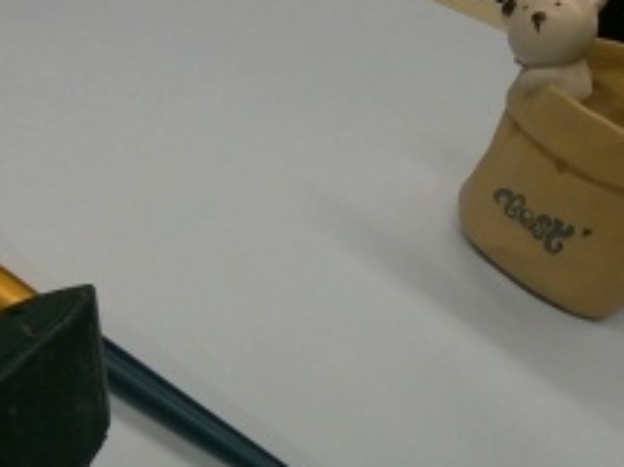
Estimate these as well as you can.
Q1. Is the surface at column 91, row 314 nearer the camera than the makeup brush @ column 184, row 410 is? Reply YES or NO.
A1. YES

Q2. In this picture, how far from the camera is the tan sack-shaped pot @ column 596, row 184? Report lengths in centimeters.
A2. about 19.6 cm

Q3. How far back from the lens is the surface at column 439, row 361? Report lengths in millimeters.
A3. about 211 mm

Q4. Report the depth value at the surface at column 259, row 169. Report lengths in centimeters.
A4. about 29.0 cm

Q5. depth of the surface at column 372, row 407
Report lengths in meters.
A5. about 0.195 m

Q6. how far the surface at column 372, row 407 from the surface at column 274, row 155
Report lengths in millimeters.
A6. about 144 mm

